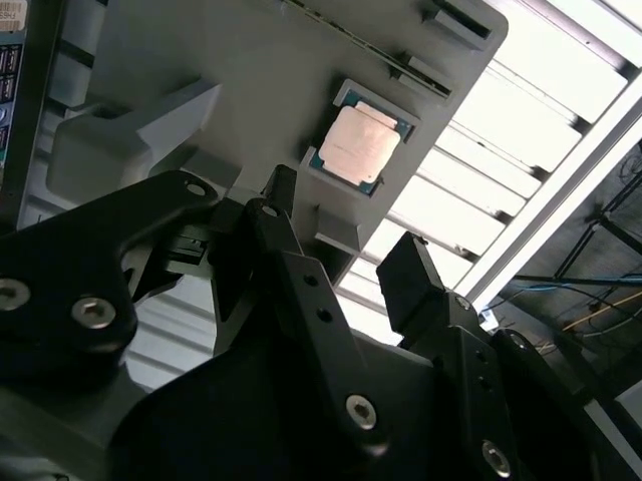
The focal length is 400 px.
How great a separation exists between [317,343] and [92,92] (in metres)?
0.263

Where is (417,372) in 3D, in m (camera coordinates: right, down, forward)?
(0.021, 0.029, 0.086)

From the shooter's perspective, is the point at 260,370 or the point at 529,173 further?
the point at 529,173

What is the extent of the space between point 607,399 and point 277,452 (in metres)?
1.423

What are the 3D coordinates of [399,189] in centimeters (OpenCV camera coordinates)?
(5.8, -3.5, 28.5)

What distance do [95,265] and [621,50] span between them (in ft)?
1.034

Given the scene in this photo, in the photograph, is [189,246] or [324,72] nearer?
[189,246]

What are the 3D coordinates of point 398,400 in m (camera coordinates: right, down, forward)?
(0.015, 0.031, 0.076)

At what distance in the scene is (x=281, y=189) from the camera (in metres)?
0.129

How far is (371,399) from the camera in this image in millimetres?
65

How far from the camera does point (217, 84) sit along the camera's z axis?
0.251 metres

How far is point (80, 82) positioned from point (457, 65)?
0.243 meters

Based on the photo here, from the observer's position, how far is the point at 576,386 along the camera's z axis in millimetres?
1533

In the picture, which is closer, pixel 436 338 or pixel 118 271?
pixel 118 271

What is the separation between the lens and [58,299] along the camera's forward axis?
0.200 ft

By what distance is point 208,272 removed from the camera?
0.347ft

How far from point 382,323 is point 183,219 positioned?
0.929 feet

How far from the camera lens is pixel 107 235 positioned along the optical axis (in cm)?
7.7

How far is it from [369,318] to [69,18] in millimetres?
304

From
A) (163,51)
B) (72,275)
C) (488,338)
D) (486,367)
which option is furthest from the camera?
(163,51)

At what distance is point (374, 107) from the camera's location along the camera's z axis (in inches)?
9.74

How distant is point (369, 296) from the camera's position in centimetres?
33.9

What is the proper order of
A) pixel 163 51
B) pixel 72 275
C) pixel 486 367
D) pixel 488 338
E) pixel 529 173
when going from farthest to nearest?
pixel 529 173 → pixel 163 51 → pixel 488 338 → pixel 486 367 → pixel 72 275
